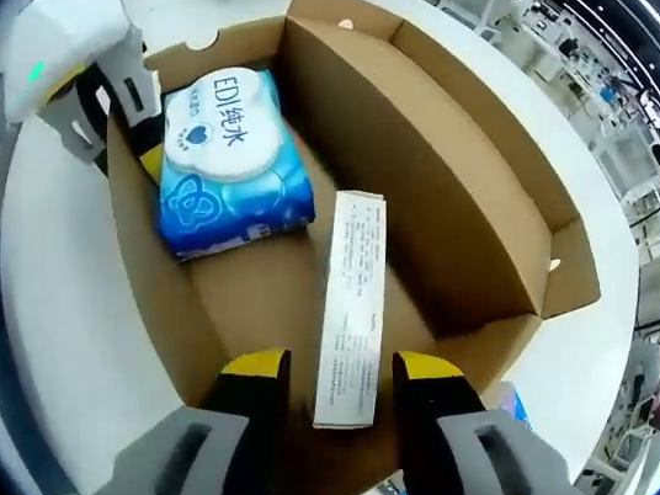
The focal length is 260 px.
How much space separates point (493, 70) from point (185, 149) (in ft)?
2.02

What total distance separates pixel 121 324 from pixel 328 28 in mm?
301

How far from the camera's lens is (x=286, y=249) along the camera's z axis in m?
0.18

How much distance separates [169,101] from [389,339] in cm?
24.1

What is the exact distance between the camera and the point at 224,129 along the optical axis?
0.14 metres

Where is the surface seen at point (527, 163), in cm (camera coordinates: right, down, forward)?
(19.2, -8.0, 18.9)

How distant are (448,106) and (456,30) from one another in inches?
23.01

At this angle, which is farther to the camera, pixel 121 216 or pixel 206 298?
pixel 206 298

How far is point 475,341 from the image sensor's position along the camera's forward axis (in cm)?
12.9

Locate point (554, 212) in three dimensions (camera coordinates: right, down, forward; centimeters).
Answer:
(21.9, -3.2, 18.2)

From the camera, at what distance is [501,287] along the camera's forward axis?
11.9 centimetres

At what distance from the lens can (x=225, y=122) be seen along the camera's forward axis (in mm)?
140

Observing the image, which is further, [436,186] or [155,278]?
[436,186]

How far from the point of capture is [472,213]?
0.12 m

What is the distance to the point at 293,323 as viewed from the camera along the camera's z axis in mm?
168

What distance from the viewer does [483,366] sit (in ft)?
0.33

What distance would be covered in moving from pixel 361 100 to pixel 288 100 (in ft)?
0.33

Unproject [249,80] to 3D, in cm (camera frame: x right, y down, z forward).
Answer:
(-6.1, -12.4, 15.8)

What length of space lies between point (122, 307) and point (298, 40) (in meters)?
0.25

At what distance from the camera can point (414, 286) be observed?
0.19 metres

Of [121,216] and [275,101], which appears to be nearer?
[121,216]

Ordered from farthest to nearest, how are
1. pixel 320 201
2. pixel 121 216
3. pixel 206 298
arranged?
pixel 320 201 > pixel 206 298 > pixel 121 216

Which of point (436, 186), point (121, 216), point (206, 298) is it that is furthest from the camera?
point (206, 298)
